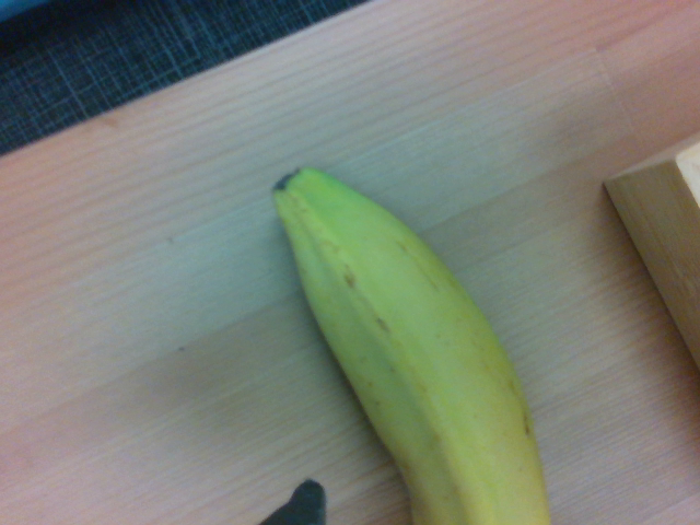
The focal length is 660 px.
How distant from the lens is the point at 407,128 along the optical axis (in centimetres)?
17.8

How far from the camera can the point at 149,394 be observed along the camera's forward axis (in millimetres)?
174

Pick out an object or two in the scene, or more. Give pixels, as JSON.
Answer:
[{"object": "banana", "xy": [405, 350]}]

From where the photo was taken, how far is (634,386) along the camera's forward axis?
0.180 m

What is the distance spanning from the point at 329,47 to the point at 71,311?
96 mm

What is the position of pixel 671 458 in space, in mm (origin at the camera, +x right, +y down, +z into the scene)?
(86, 52, 179)

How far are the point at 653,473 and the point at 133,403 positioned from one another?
0.139 metres

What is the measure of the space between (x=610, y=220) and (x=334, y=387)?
8.8 cm

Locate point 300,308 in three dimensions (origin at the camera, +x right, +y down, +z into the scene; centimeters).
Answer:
(-1.3, 1.2, 17.7)

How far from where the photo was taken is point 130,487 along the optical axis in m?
0.174

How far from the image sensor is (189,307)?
0.575ft

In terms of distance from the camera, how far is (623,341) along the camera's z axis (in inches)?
7.11

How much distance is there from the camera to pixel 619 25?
18.0 centimetres

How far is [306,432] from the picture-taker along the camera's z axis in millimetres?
173

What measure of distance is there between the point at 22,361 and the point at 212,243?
5.7 centimetres
